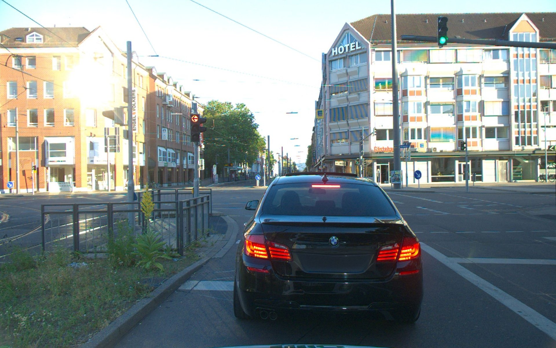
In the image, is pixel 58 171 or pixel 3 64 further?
pixel 58 171

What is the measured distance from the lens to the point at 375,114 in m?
57.4

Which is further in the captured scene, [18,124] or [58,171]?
[58,171]

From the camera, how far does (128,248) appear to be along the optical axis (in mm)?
7734

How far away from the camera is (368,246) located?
3943mm

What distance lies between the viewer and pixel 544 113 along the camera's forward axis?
190 ft

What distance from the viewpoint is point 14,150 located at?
5731cm

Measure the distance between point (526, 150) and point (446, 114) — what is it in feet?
33.7

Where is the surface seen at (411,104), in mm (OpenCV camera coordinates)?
(15812, -7801, 57178)

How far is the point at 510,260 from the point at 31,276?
7.71 metres

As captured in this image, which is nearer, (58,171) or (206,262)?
(206,262)

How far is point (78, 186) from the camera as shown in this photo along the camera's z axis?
188 ft

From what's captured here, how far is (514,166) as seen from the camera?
61813 mm

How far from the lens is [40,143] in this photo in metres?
57.1

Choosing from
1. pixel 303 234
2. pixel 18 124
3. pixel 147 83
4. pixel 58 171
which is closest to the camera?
pixel 303 234

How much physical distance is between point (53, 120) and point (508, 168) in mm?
61468

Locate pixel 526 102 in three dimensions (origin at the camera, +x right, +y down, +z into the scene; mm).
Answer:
(29899, -8002, 57361)

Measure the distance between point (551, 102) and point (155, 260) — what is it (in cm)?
6257

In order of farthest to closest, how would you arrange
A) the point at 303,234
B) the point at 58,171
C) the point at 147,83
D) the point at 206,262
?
the point at 147,83, the point at 58,171, the point at 206,262, the point at 303,234

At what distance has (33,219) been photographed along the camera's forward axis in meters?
17.5

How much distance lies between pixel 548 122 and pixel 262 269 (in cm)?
6378

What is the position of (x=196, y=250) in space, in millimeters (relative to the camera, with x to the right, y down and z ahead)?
(-1605, 1397, 8697)

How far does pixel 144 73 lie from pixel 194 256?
66626mm
